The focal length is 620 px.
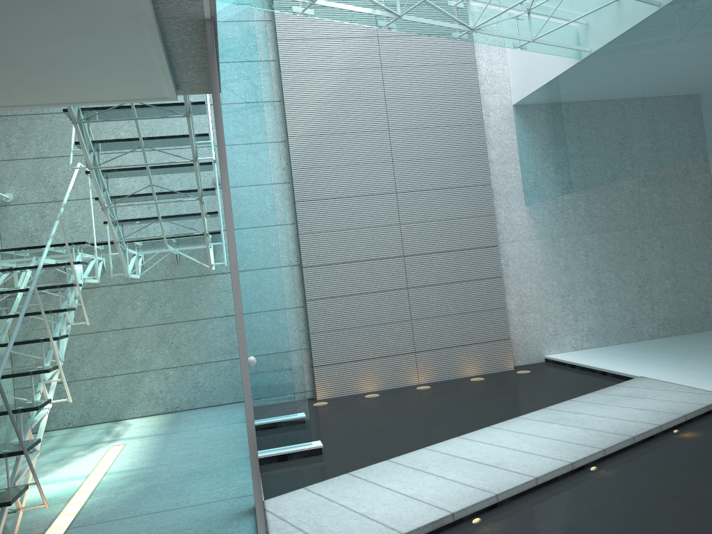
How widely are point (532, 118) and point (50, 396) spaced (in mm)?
4860

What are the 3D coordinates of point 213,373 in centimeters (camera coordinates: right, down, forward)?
(-132, 119, 571)

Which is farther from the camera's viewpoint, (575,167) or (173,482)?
(575,167)

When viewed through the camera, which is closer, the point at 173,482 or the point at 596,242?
the point at 173,482

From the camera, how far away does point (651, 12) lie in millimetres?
4350

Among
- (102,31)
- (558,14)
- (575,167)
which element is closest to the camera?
(102,31)

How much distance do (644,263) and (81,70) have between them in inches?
238

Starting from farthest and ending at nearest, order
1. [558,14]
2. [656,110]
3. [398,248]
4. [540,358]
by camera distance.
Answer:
1. [540,358]
2. [398,248]
3. [558,14]
4. [656,110]

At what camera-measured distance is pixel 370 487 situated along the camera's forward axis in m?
3.06

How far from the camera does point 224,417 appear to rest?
5149 mm

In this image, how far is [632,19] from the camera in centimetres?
456

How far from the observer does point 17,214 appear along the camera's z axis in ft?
18.0

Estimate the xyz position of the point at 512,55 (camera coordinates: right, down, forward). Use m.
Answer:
(1.62, -1.98, 6.41)

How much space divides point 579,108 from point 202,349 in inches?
158

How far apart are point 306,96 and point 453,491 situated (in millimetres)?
4061

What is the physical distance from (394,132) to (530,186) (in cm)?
153

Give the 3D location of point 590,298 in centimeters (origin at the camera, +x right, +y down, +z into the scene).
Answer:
(249, 56, 654)

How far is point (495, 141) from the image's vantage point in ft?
21.2

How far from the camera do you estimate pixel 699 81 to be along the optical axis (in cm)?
399

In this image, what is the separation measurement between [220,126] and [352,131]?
3820mm

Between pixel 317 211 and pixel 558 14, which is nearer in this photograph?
pixel 558 14

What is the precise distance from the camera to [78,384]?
5.48 meters

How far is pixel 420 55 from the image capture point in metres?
6.14
